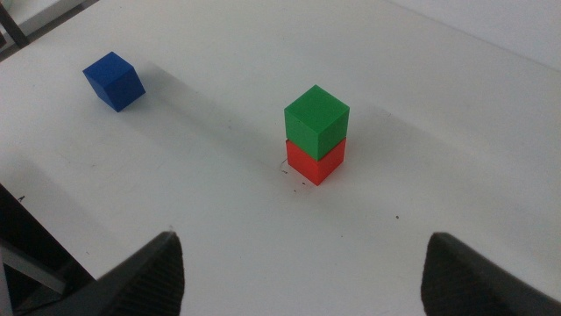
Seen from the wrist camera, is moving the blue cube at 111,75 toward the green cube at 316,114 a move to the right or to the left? right
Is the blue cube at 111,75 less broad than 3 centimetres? No.
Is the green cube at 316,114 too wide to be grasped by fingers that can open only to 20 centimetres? No.
